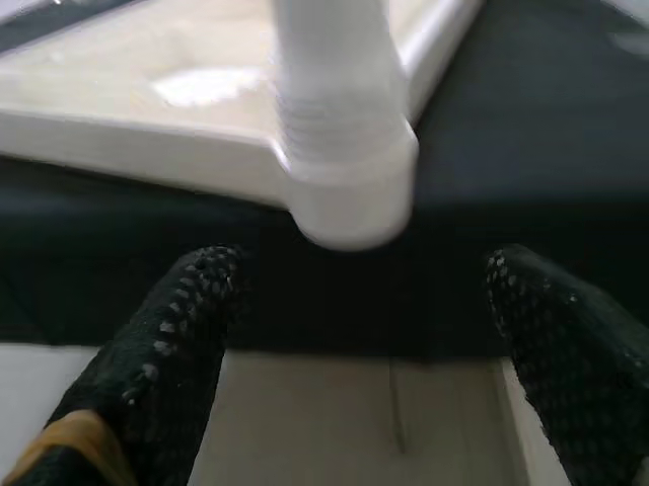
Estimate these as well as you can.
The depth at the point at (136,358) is 60 millimeters.
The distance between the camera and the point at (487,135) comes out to 211 millimeters.
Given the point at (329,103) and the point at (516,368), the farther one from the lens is the point at (329,103).
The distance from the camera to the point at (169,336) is 65 millimeters.
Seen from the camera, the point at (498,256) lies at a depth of 92 millimeters.
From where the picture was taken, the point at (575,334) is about 67 millimeters away.
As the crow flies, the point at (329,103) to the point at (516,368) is 92 millimeters.
